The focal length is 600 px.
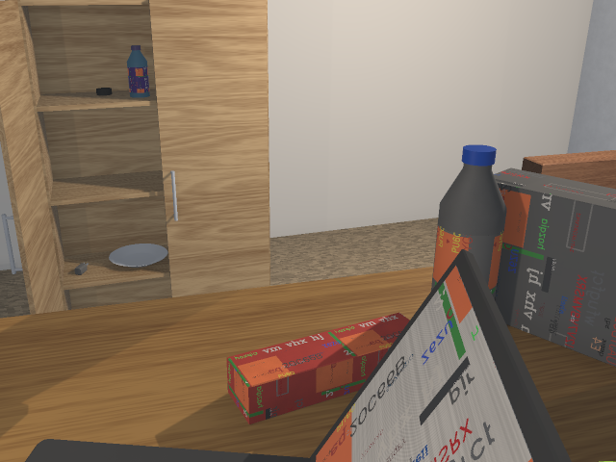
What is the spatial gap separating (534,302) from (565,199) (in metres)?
0.112

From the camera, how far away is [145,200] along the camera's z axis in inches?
86.53

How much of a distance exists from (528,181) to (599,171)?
59.38 inches

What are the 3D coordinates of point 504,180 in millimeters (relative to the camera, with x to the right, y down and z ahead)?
(198, -51, 619)

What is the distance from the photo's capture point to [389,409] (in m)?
0.351

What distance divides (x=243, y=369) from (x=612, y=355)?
344mm

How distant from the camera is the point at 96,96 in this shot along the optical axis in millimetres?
1909

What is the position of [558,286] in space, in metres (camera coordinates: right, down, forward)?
(0.241, 0.053, 0.594)

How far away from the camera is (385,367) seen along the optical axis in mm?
390

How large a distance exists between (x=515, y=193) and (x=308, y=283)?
25.9cm

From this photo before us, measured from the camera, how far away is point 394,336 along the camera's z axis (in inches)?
21.58

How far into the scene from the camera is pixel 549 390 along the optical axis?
540 millimetres

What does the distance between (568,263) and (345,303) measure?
0.763 ft

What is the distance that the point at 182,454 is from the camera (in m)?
0.436

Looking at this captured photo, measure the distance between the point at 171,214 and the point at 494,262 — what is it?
1517 mm

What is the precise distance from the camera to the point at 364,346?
53.2 centimetres

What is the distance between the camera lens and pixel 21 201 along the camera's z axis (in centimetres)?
151.8

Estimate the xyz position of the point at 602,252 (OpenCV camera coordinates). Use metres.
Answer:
(0.264, 0.019, 0.557)
